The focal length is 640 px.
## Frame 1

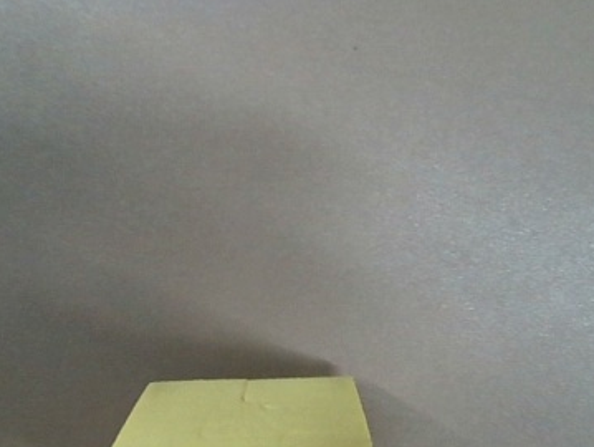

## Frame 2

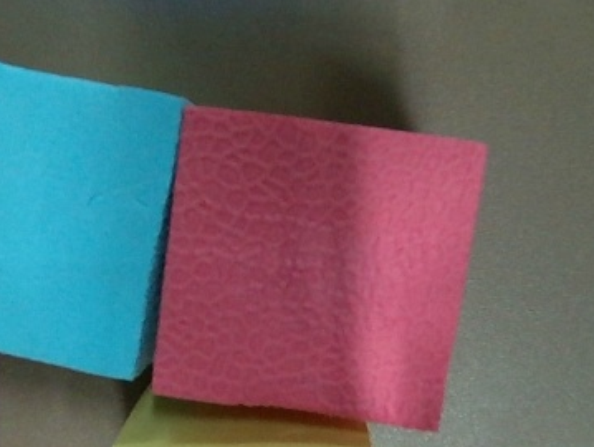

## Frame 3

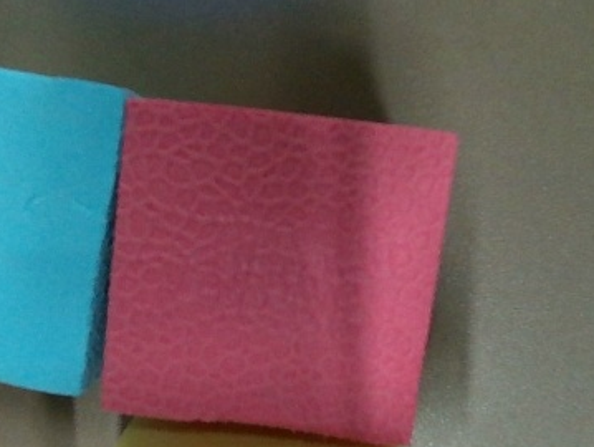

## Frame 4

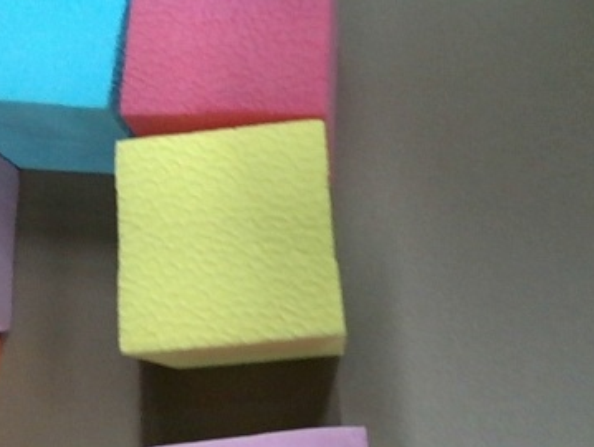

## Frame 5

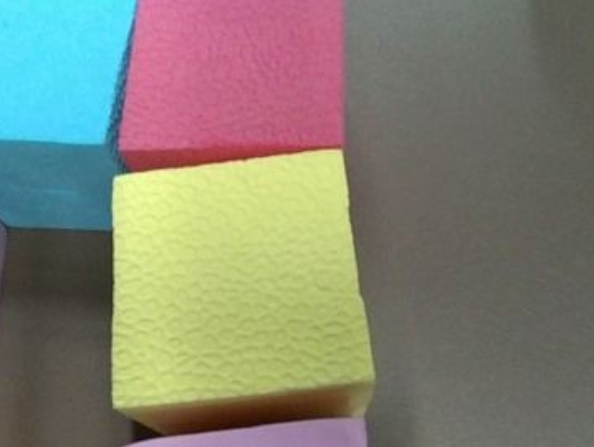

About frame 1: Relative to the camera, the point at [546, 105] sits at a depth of 19.1 cm.
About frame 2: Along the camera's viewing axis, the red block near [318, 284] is 12.8 cm out.
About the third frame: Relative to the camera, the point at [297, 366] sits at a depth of 11.7 cm.
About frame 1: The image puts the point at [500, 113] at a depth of 19.2 cm.
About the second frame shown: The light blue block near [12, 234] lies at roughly 12.8 cm from the camera.
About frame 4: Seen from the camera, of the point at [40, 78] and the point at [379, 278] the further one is the point at [379, 278].
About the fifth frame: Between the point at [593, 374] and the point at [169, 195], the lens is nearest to the point at [169, 195].
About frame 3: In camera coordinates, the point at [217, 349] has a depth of 11.8 cm.
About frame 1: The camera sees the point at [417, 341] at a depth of 19.4 cm.
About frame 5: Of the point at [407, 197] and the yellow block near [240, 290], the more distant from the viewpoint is the point at [407, 197].
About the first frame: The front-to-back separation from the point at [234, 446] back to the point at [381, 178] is 6.3 cm.
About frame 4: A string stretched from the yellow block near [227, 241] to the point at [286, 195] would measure 2.0 cm.
